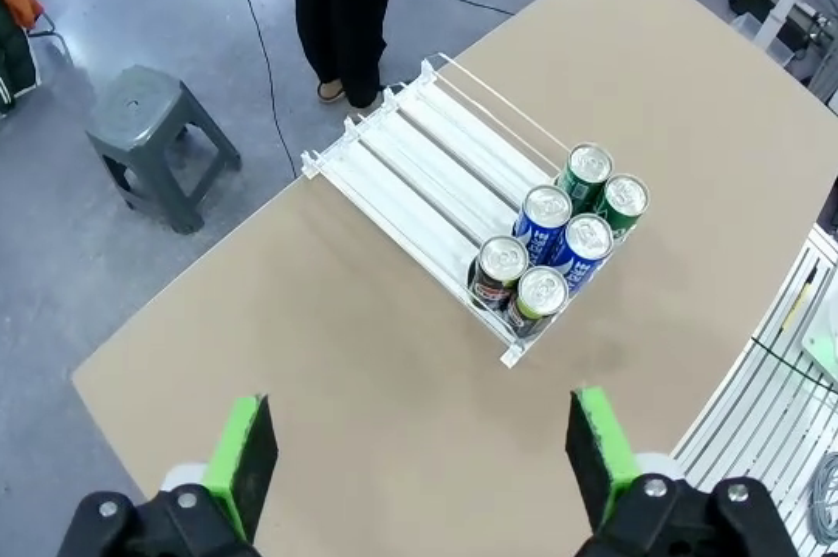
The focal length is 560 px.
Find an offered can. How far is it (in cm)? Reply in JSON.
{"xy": [546, 212], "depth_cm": 57.1}
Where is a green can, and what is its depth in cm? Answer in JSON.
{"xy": [625, 197], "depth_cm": 57.9}
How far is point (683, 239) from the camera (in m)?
0.715
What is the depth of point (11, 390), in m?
1.417
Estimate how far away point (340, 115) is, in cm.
189.7
